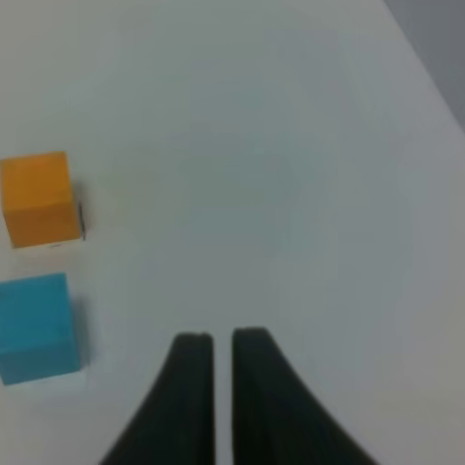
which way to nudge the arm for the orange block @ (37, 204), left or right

Left.

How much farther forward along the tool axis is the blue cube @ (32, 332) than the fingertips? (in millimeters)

~207 millimeters.

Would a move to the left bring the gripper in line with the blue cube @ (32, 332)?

Yes.

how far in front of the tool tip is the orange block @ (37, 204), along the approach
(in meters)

~0.278 meters.

